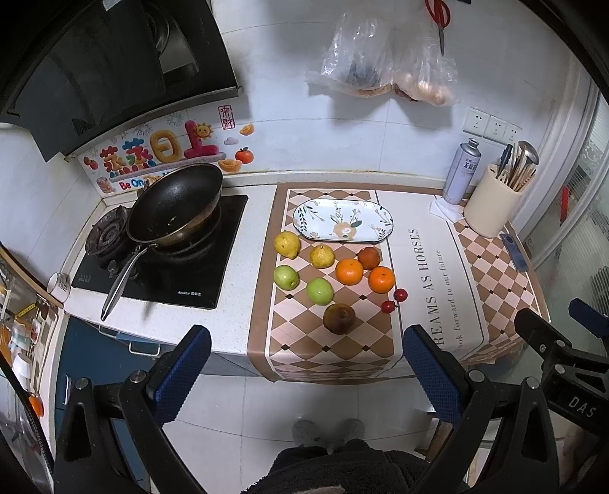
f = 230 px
If a camera's view just spans the brown fruit near (339, 316), would the oval plate near (335, 220) at that same distance fit inside it too?
Answer: no
If a list named the oval plate near (335, 220) as the compact one and the brown fruit near (339, 316) as the bulky one, would the list contain an error?
Answer: yes
